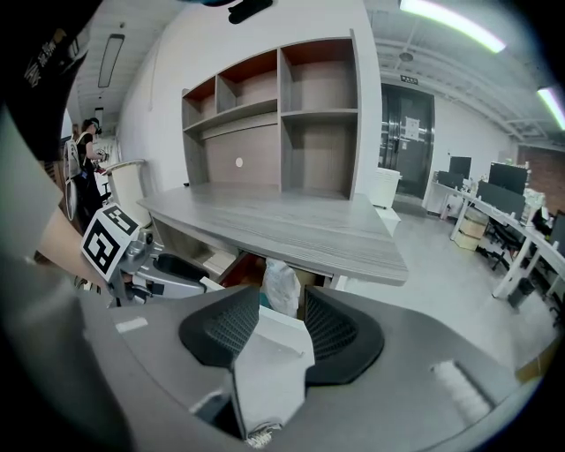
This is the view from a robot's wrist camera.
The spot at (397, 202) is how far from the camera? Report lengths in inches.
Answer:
93.3 in from the camera.
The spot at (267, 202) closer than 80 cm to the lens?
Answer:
yes
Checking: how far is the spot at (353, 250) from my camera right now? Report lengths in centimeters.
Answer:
17.7 cm.
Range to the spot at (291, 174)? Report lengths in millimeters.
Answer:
About 554 mm from the camera.
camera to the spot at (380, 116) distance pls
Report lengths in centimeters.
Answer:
The camera is 34.3 cm from the spot at (380, 116).
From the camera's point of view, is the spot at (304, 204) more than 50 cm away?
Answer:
no
